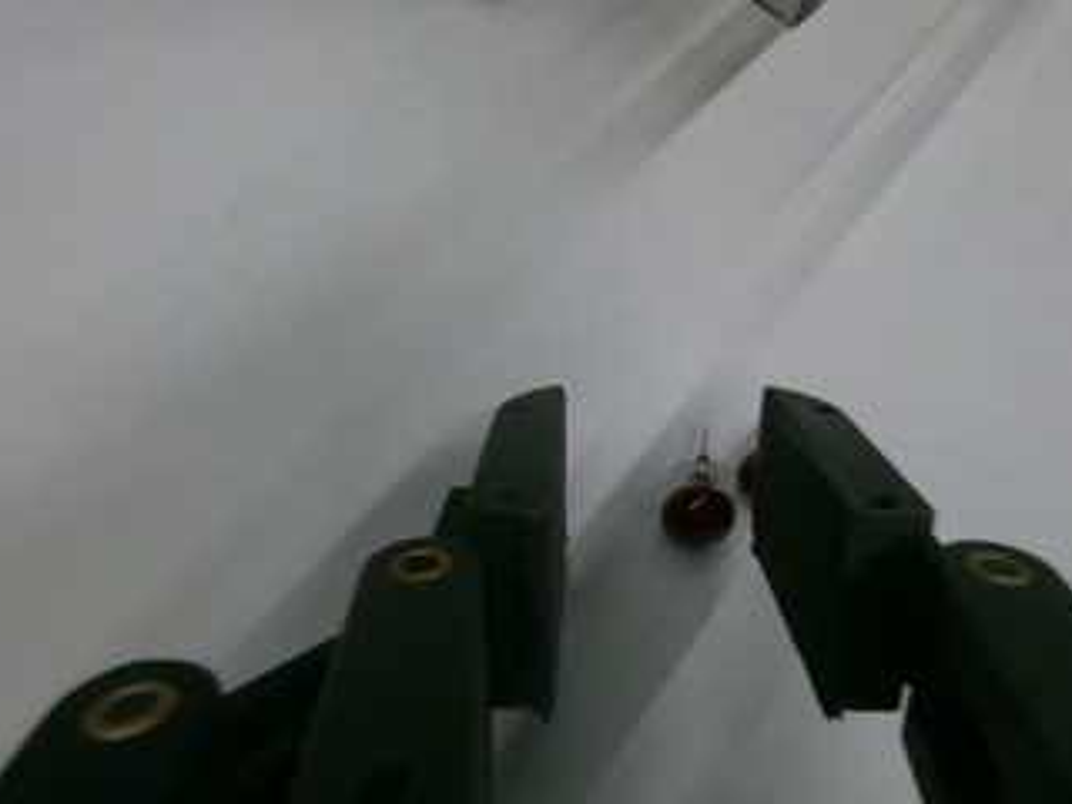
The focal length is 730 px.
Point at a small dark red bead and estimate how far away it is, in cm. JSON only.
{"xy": [701, 510], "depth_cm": 12.0}
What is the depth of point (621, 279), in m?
0.142
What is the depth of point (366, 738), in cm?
4.9
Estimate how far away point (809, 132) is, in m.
0.163
